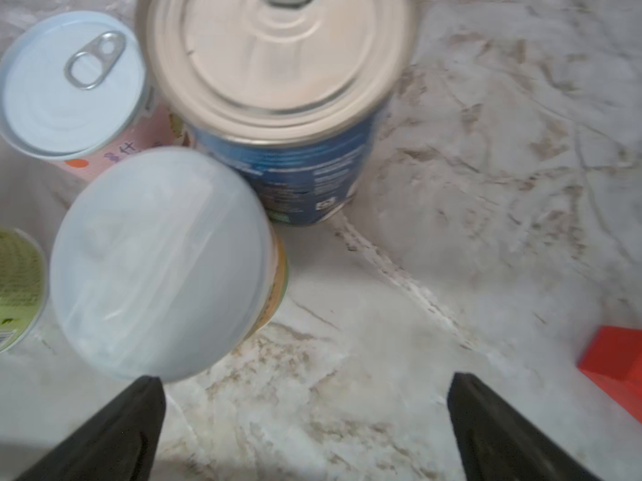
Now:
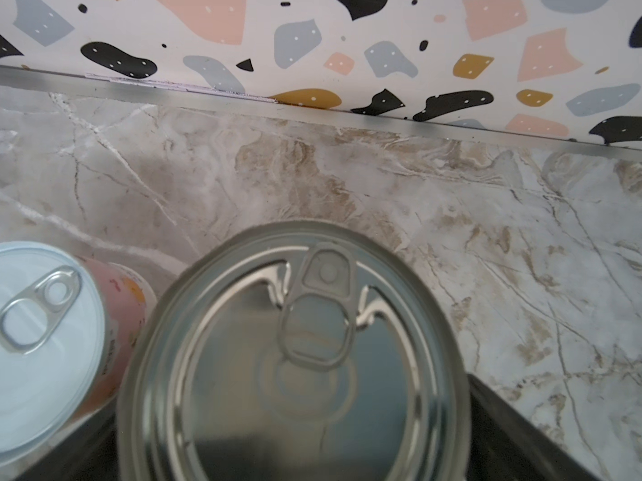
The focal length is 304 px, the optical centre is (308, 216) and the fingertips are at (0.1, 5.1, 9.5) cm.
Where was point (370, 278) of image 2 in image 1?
out of view
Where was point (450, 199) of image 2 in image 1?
[461, 19]
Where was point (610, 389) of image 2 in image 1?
[634, 180]
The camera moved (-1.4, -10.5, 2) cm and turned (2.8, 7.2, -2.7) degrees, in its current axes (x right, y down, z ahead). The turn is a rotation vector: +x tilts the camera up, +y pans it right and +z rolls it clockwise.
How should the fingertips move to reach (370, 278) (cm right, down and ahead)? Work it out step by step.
Same point in image 1: out of view, so can't triangulate
Estimated depth ≈ 8.3 cm
Right of the camera = (x - centre x) × depth / focal length = (370 - 308) × 8.3 / 304 = 1.7 cm
Down from the camera = (y - centre y) × depth / focal length = (278 - 216) × 8.3 / 304 = 1.7 cm
Offset = (right, down, depth) - fingertips = (1.7, 1.7, 8.3) - (0.1, 5.1, 9.5) = (1.6, -3.4, -1.2) cm
Between the fingers? no
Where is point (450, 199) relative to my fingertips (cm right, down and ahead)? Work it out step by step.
Same point in image 1: (461, 19)
Lens distortion: small, but non-square pixels can throw off triangulation
Estimated depth ≈ 21.6 cm
Right of the camera = (x - centre x) × depth / focal length = (450 - 308) × 21.6 / 304 = 10.1 cm
Down from the camera = (y - centre y) × depth / focal length = (199 - 216) × 21.6 / 304 = -1.2 cm
Offset = (right, down, depth) - fingertips = (10.1, -1.2, 21.6) - (0.1, 5.1, 9.5) = (10.0, -6.3, 12.1) cm
Between the fingers? no
